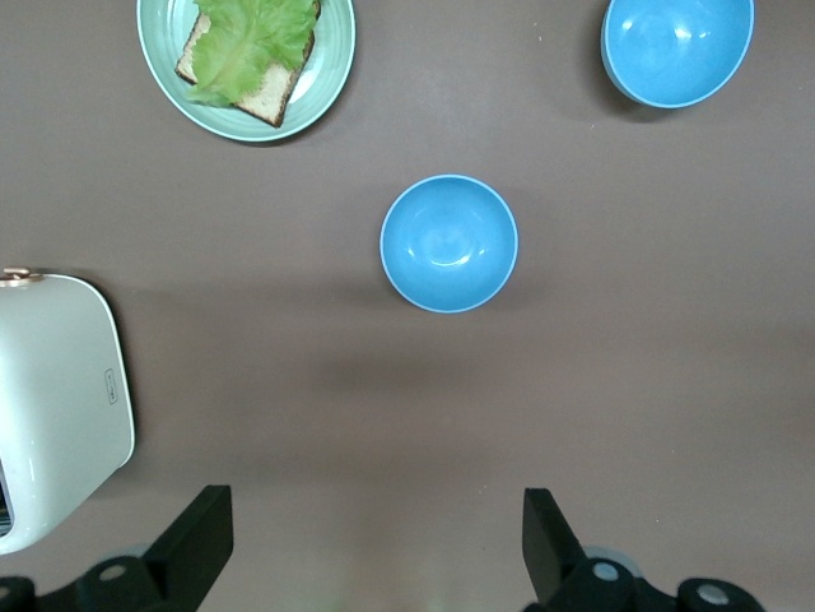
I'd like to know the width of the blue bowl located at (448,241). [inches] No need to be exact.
My estimate is 5 in.
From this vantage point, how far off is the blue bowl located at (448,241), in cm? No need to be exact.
Roughly 51 cm.
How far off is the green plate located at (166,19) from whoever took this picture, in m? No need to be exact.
The depth is 0.46 m.
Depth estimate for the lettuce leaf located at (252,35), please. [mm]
The lettuce leaf located at (252,35) sits about 446 mm away.
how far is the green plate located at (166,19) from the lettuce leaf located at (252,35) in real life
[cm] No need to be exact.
I'd say 9 cm.
